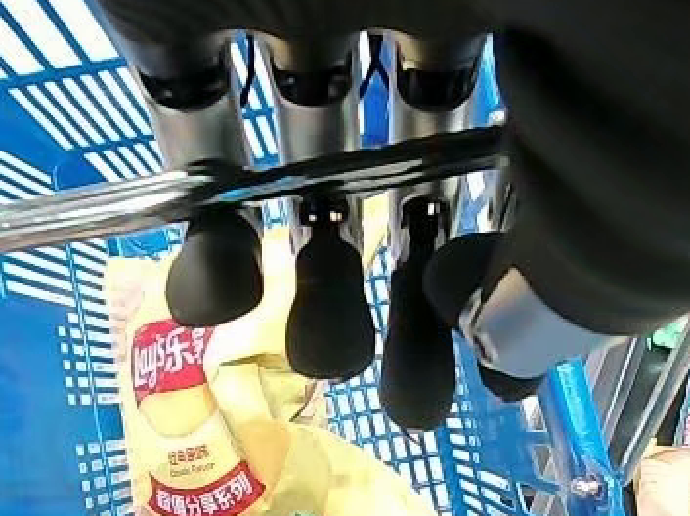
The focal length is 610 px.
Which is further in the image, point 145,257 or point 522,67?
point 145,257

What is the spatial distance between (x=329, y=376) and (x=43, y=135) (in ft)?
0.950

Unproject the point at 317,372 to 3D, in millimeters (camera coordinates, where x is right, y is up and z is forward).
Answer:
(-6, -24, 128)

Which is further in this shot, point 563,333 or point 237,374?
point 237,374

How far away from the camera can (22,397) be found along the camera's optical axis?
0.290m

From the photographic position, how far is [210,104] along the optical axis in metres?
0.114

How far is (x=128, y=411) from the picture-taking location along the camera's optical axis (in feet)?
1.005

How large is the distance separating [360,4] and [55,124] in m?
0.315

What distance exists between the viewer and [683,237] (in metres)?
0.064

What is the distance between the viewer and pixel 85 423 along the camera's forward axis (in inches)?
12.95

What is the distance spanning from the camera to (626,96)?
0.059 metres

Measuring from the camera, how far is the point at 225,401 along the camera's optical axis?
26.9 centimetres

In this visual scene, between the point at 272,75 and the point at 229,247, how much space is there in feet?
0.105

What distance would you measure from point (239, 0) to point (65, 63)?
0.285m

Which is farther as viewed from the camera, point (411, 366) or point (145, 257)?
point (145, 257)

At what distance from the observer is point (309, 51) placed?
10.7 cm

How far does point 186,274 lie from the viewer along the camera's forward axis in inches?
4.59

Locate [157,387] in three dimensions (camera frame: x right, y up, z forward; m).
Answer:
(-0.091, -0.063, 0.289)

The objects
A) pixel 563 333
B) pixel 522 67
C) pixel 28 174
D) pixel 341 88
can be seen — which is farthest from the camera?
pixel 28 174

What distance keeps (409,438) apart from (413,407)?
0.872 feet

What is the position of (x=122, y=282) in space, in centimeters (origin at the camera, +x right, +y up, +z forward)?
(-12.6, -1.4, 34.8)

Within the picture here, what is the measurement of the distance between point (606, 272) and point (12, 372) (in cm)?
29.4

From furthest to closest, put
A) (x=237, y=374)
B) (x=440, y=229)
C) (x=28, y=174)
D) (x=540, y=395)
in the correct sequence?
1. (x=28, y=174)
2. (x=237, y=374)
3. (x=540, y=395)
4. (x=440, y=229)
